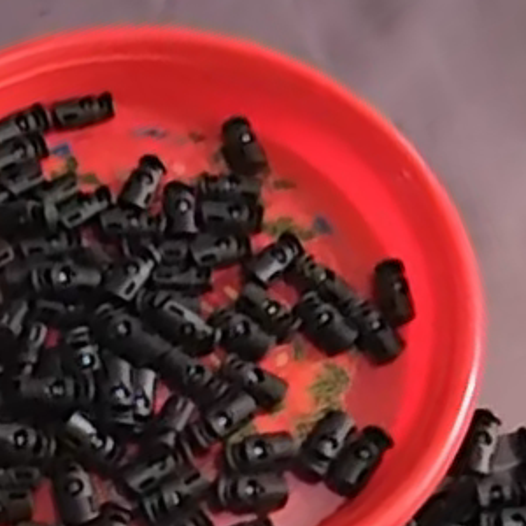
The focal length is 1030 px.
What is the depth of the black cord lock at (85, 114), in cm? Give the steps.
Opposite edges: (49, 117), (114, 106)
Physical size ≈ 2.9 cm
Apparent size = √((114 − 49)² + (117 − 106)²) = 66 px
Depth = focal length × physical size ÷ apparent size = 1030 × 2.9 ÷ 66 = 45.3 cm
